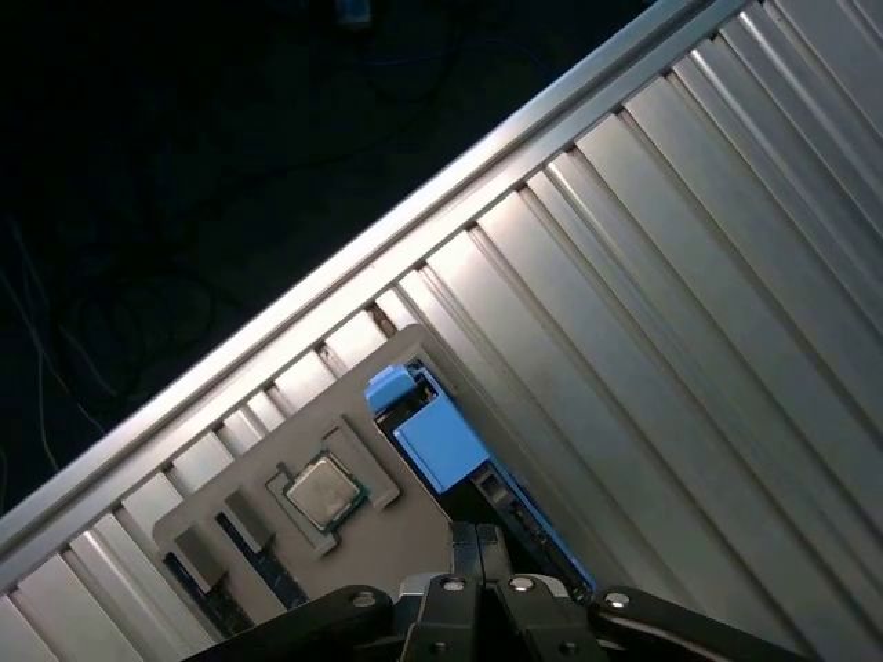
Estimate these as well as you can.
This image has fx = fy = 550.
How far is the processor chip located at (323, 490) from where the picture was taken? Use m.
Somewhere near 0.315m.
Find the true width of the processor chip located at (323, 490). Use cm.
roughly 3.5cm
